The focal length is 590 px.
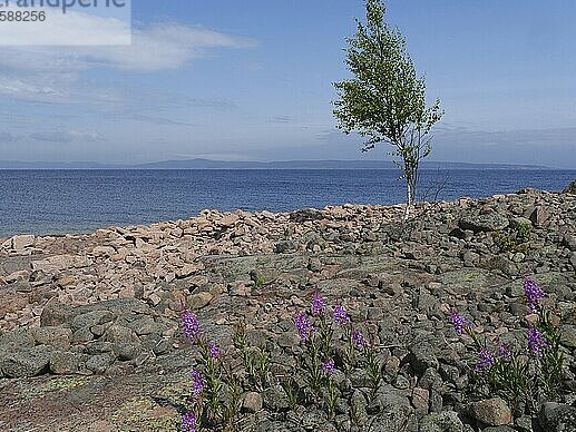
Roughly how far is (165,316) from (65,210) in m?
38.5

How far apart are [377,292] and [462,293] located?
118cm

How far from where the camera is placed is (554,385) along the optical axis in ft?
15.7

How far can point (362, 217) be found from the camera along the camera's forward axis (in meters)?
19.0

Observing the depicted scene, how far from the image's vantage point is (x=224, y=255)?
41.8 feet

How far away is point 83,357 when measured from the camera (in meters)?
6.54

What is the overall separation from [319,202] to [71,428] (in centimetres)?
5676

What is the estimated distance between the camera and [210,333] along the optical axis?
7.21 meters

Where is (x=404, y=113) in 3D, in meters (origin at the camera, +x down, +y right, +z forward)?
(-2.97, 3.37, 16.89)

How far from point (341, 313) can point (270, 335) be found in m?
1.59

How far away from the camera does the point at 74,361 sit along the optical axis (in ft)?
21.0

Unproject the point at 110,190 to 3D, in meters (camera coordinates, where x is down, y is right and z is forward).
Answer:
(-3.33, -23.50, 78.50)

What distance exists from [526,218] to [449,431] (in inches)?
321

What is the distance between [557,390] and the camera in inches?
189

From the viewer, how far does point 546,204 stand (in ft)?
42.5

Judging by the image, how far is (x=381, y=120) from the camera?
17011 mm

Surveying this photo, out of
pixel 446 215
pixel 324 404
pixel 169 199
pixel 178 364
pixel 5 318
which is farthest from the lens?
pixel 169 199

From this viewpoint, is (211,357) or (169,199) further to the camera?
(169,199)

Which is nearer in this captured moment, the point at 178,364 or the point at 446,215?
the point at 178,364

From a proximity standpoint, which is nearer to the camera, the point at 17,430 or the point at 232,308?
the point at 17,430

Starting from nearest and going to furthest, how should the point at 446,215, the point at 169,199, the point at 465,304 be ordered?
the point at 465,304
the point at 446,215
the point at 169,199

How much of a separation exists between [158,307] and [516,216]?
7383mm

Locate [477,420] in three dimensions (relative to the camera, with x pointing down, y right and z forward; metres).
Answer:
(1.56, 1.45, 4.48)
